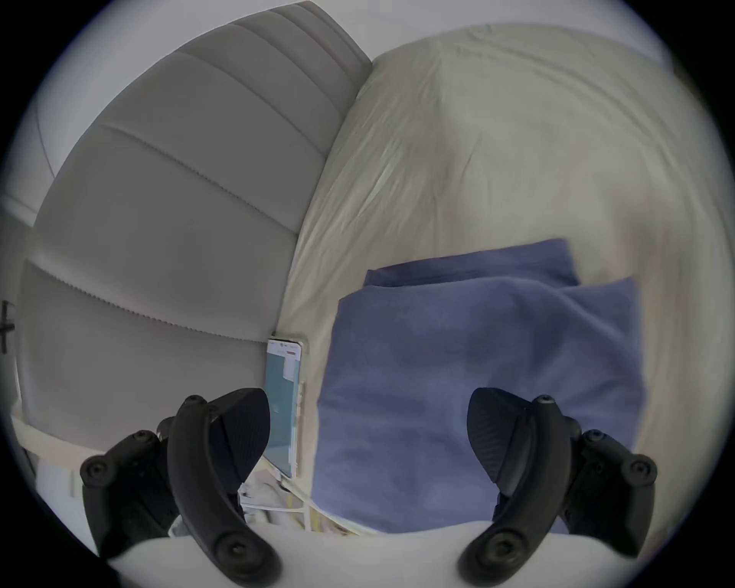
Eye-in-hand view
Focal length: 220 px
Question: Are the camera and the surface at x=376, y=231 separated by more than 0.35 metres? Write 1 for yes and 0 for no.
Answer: 0

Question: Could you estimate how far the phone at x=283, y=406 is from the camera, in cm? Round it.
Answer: The depth is 23 centimetres.

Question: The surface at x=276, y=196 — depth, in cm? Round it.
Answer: I'd estimate 28 centimetres.

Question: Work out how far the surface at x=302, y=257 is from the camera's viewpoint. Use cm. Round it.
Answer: The camera is 30 centimetres from the surface at x=302, y=257.

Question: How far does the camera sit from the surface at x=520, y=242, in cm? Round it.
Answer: 15 centimetres from the camera.

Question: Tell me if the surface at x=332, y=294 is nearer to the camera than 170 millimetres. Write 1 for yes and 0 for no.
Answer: 0

